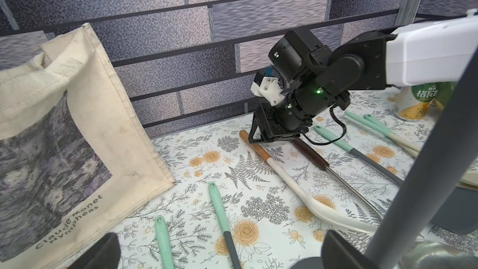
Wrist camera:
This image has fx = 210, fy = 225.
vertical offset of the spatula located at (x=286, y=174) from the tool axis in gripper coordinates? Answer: 190 millimeters down
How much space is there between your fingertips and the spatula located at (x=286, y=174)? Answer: 361 millimeters
